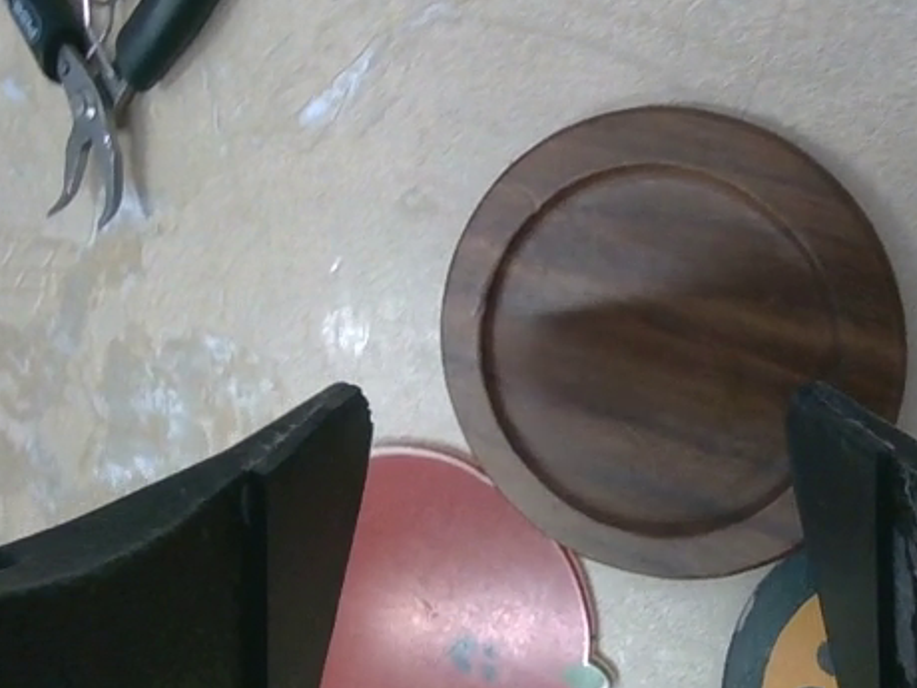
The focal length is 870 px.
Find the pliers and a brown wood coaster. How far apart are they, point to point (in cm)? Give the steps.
Pliers: pixel (102, 76), depth: about 20.5 cm
Brown wood coaster: pixel (672, 284), depth: about 16.1 cm
Gap in the image plane: about 14.1 cm
Depth gap = 20.5 - 16.1 = 4.4 cm
Total distance = sqrt(gap in the image plane^2 + depth gap^2) = sqrt(14.1^2 + 4.4^2) = 14.8 cm
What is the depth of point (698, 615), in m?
0.173
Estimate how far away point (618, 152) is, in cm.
16.2
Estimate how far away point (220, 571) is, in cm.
8.9
